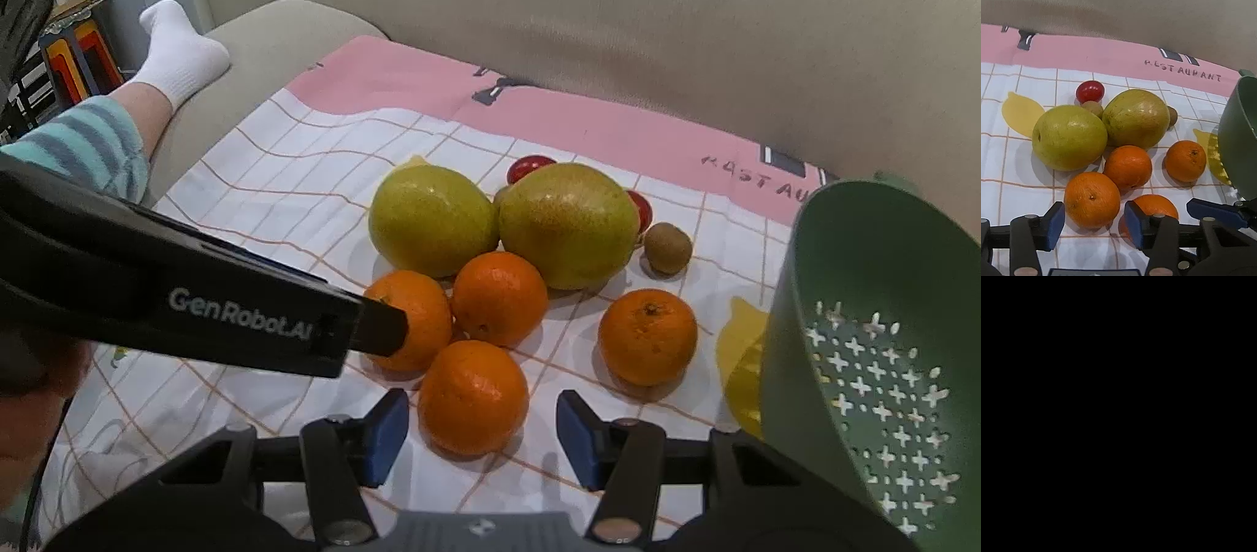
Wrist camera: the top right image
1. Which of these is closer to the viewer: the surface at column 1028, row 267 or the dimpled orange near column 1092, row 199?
the surface at column 1028, row 267
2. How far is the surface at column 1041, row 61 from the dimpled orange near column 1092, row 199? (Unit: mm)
216mm
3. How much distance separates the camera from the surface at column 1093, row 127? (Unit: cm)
19cm
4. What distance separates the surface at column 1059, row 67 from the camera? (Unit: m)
0.30m
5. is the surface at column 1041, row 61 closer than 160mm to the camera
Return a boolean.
false
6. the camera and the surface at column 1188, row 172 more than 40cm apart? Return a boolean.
false
